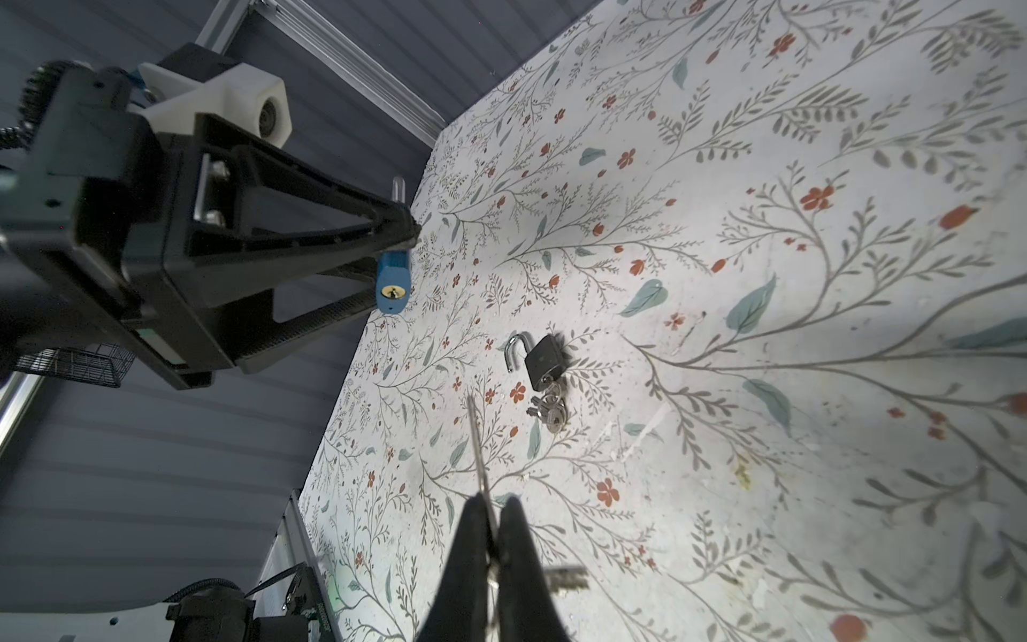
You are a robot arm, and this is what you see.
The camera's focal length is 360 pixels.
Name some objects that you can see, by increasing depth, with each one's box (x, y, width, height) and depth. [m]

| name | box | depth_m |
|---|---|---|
| silver key | [543, 401, 24, 33] | 0.253 |
| black padlock | [525, 334, 41, 58] | 0.266 |

